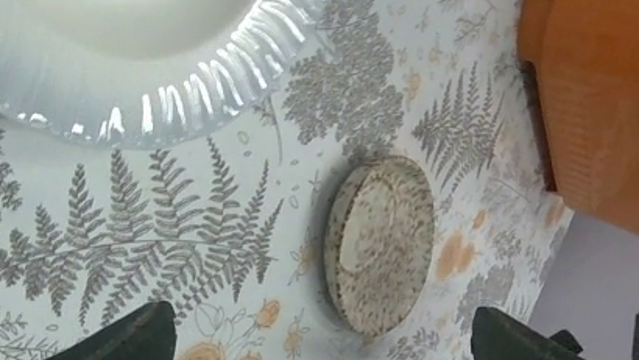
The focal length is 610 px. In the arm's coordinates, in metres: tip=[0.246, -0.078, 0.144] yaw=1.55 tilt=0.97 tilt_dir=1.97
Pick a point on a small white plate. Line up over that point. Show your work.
Small white plate: pixel (109, 3)
Where the gripper would land: (34, 183)
Gap right in the image ~ 0.038 m
Gap up in the image ~ 0.057 m
Image right, in the arm's axes = (cos(yaw), sin(yaw)) = (cos(1.55), sin(1.55)) = (0.021, 1.000)
Image up, in the arm's axes = (-sin(yaw), cos(yaw)) = (-1.000, 0.021)
Move = gap right * image right + gap up * image up = 0.038 * (0.021, 1.000) + 0.057 * (-1.000, 0.021) = (-0.056, 0.039) m
New position = tip + move = (0.246, -0.078) + (-0.056, 0.039) = (0.190, -0.039) m
Distance to move = sqrt((-0.056)**2 + 0.039**2) = 0.068 m
Lined up already (within 0.02 m)? 0.068 >= 0.02, so no
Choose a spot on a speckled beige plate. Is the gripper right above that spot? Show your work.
Speckled beige plate: pixel (379, 231)
Where the gripper would land: (34, 183)
Gap right in the image ~ 0.217 m
Gap up in the image ~ -0.113 m
Image right, in the arm's axes = (cos(yaw), sin(yaw)) = (cos(1.55), sin(1.55)) = (0.021, 1.000)
Image up, in the arm's axes = (-sin(yaw), cos(yaw)) = (-1.000, 0.021)
Move = gap right * image right + gap up * image up = 0.217 * (0.021, 1.000) + (-0.113) * (-1.000, 0.021) = (0.118, 0.215) m
New position = tip + move = (0.246, -0.078) + (0.118, 0.215) = (0.364, 0.137) m
Distance to move = sqrt(0.118**2 + 0.215**2) = 0.245 m
Lined up (within 0.02 m)? 0.245 >= 0.02, so no
